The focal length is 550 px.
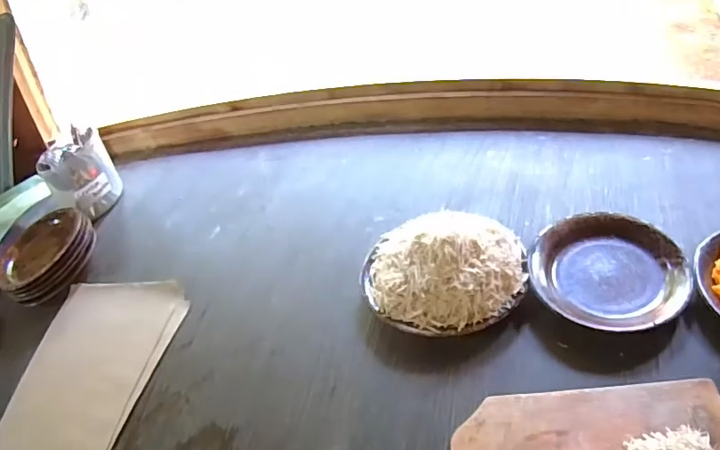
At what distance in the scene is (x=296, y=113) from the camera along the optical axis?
1.019 meters

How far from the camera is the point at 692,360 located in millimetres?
484

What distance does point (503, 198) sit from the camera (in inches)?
29.02

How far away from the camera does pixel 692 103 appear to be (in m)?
0.770

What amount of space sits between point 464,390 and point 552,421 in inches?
4.03

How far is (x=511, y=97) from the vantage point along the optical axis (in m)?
0.887

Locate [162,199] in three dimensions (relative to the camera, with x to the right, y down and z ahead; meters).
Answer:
(-0.366, -0.057, 0.971)

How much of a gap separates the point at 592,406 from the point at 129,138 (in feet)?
3.532

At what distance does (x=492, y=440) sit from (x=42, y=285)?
74.6 centimetres

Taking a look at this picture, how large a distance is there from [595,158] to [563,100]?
0.128 m

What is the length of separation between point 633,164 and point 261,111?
2.198ft

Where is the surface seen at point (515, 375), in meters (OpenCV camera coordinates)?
(0.156, 0.152, 0.525)

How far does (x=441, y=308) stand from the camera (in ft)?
1.852

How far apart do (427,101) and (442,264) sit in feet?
1.478

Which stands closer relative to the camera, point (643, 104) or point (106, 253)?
point (643, 104)

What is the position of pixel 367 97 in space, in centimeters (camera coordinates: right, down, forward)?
(0.9, -23.1, 98.3)

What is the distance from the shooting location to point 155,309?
729mm

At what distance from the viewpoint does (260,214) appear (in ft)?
2.766

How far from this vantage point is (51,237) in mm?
887
